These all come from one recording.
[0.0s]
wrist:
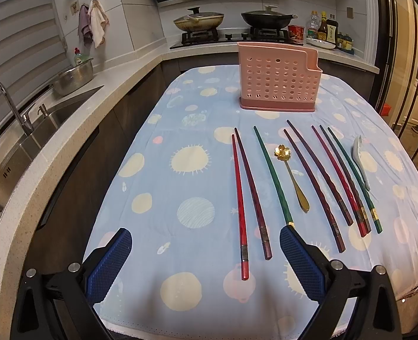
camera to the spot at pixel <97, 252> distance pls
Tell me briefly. Roughly 2.9 in from the viewpoint.
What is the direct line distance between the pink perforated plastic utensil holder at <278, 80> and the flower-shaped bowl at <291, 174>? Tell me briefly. Roughly 8.2 in in a straight line.
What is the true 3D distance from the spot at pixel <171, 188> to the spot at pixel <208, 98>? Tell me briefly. 11.0 in or so.
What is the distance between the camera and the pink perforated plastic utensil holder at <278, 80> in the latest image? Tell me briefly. 12.8 in.
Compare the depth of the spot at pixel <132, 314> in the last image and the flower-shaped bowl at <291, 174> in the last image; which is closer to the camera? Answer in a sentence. The spot at pixel <132, 314> in the last image is the nearer one.
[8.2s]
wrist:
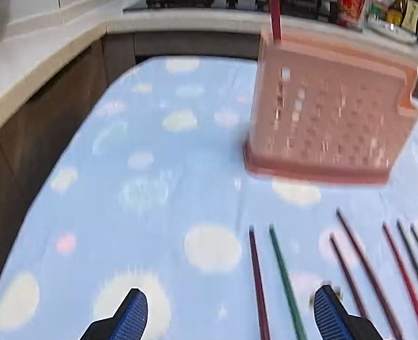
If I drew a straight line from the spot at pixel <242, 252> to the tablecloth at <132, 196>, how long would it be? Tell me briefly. They're about 4.8 in apart.
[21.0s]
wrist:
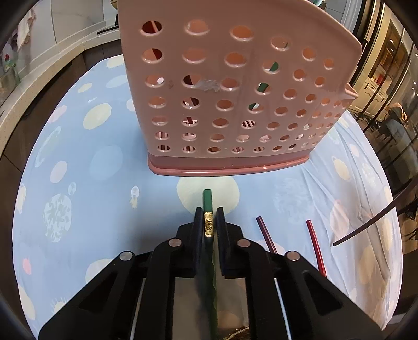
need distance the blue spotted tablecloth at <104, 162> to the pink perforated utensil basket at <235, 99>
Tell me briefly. Best guess: 5.4 in.
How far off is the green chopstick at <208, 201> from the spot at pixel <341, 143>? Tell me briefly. About 9.9 in.
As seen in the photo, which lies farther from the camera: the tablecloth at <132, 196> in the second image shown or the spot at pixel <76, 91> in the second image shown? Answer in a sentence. The spot at pixel <76, 91> in the second image shown is farther.
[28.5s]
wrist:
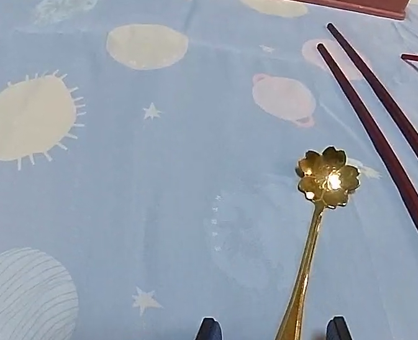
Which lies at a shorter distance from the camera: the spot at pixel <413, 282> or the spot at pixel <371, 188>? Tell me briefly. The spot at pixel <413, 282> is in front.
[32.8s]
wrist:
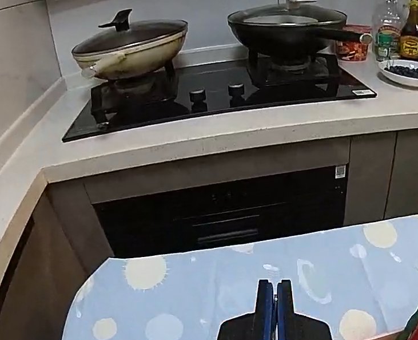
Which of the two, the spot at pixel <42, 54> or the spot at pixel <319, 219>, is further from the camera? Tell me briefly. The more distant is the spot at pixel <42, 54>.
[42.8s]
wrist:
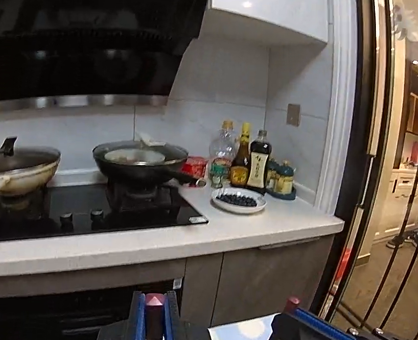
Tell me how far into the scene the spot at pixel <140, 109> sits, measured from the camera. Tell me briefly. Its depth is about 48.5 in.
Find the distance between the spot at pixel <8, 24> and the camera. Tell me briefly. The camera is 25.6 in from the spot at pixel <8, 24>.
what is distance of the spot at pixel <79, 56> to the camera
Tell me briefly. Roughly 36.9 in from the viewpoint.
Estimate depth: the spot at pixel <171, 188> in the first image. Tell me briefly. Maybe 10.2 in.
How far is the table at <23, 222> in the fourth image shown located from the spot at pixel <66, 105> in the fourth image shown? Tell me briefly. Straight line: 2.7 in.
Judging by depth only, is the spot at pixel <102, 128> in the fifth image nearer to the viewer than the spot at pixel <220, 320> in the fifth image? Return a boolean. False
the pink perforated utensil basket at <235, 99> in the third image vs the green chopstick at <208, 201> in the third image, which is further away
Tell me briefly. The farther one is the green chopstick.
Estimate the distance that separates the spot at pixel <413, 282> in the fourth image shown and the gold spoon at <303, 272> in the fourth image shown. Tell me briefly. Estimated: 1.9 in.
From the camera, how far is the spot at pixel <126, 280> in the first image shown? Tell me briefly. Estimated at 6.7 in.
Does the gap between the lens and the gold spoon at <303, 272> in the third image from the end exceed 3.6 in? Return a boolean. True
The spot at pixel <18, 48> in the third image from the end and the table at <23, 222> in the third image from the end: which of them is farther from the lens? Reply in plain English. The spot at pixel <18, 48> in the third image from the end, I'd say.
